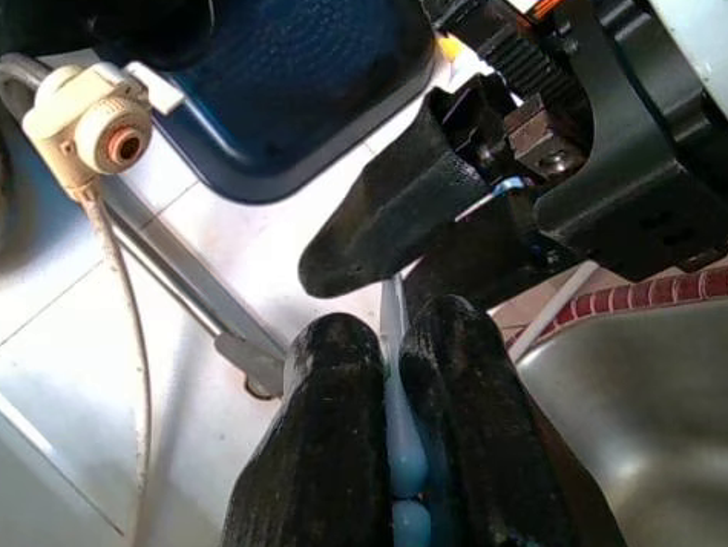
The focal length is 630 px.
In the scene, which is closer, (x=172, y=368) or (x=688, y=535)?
(x=688, y=535)

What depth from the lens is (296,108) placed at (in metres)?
0.52

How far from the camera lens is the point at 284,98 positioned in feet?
1.70

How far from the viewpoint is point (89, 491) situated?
45.9cm

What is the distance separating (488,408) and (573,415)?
428 mm

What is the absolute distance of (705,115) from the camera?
0.309ft

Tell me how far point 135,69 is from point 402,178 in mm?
262

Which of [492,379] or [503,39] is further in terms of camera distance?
[503,39]

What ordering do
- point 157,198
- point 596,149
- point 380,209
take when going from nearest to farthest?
point 596,149 < point 380,209 < point 157,198

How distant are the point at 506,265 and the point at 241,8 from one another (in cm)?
44.2

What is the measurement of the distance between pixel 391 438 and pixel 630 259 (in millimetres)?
69

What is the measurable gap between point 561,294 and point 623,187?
0.38 metres

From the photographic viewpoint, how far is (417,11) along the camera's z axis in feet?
1.86

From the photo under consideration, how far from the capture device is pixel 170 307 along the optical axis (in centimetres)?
49.9

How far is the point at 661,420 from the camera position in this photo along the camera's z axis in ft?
1.43

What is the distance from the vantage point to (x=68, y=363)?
18.72 inches

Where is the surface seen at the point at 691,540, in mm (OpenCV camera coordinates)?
(216, 175, 400)

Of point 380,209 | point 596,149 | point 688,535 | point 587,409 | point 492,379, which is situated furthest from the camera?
point 587,409

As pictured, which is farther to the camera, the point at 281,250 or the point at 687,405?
the point at 281,250

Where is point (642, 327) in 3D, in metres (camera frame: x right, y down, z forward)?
(0.181, 0.035, 0.400)

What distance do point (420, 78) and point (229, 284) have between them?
260 mm

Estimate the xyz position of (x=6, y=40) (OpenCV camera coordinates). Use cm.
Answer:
(-22.3, -14.5, 38.1)

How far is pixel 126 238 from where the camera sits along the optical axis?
0.49m
